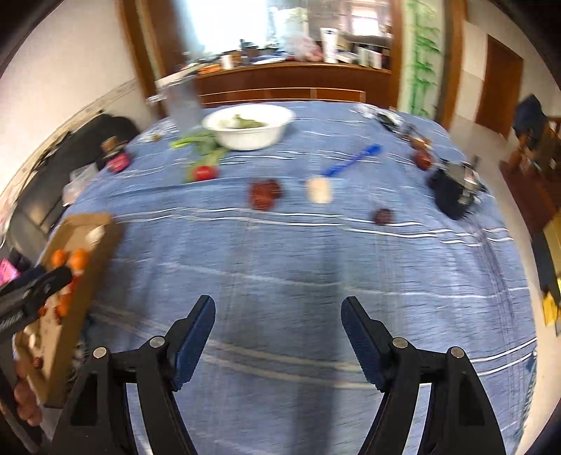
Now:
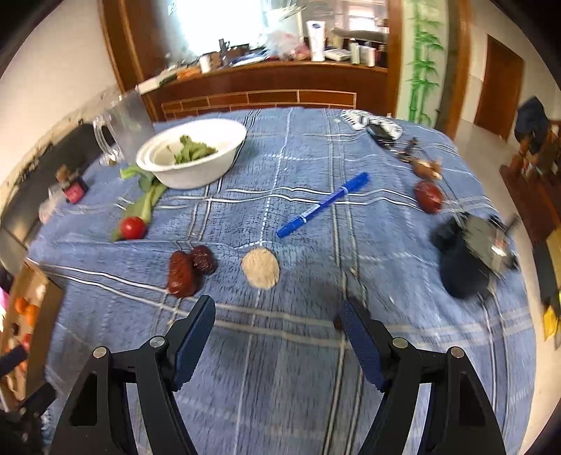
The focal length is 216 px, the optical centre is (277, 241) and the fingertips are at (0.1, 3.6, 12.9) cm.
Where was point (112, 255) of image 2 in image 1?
[180, 196]
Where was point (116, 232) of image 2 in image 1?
[187, 177]
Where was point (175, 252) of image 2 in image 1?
[254, 182]
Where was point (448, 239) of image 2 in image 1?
[437, 178]
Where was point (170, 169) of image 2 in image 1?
[234, 132]
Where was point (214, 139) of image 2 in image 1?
[262, 117]
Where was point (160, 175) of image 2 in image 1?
[224, 138]
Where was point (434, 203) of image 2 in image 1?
[426, 162]
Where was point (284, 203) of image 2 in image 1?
[323, 159]
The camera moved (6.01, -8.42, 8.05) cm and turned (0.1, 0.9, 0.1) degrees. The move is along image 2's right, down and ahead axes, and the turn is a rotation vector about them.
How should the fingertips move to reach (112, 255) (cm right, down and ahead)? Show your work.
In image 1: (180, 196)
Lens distortion: too large to triangulate
Depth by eye ≈ 21.2 cm
Right of the camera ≈ -20.7 cm
Down from the camera ≈ 1.7 cm
Offset = (right, down, depth) - fingertips = (-20.7, 1.7, 21.2) - (0.1, 3.6, 12.9) = (-20.8, -1.9, 8.3) cm
Between the fingers? no
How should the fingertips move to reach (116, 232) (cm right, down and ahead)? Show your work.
In image 1: (187, 177)
Lens distortion: too large to triangulate
Depth by eye ≈ 21.9 cm
Right of the camera ≈ -20.5 cm
Down from the camera ≈ -1.1 cm
Offset = (right, down, depth) - fingertips = (-20.5, -1.1, 21.9) - (0.1, 3.6, 12.9) = (-20.6, -4.7, 9.0) cm
Between the fingers? no
